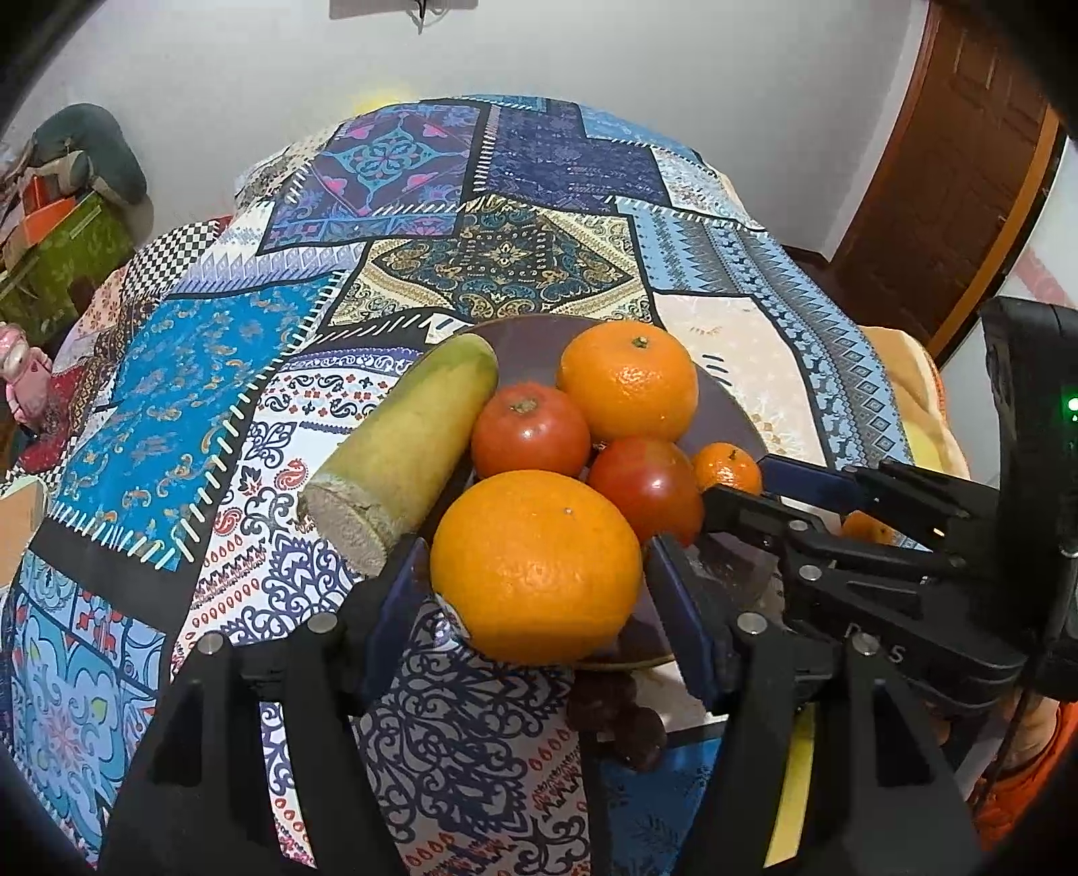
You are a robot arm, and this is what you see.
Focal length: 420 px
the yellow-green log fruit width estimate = 0.034 m
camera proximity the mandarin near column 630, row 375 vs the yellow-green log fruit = the yellow-green log fruit
